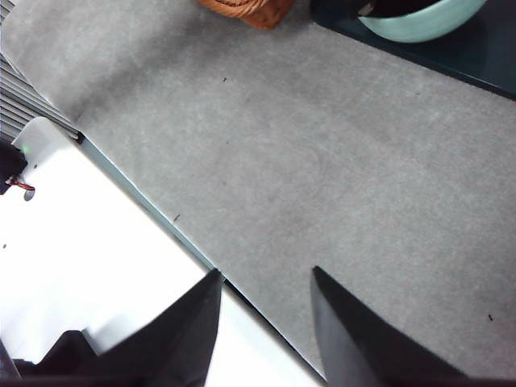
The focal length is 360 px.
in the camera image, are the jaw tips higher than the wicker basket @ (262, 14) No.
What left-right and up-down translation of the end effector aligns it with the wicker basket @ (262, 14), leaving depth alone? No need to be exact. Left: 0 centimetres, then up: 11 centimetres.
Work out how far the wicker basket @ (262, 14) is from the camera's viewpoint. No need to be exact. 36 centimetres.
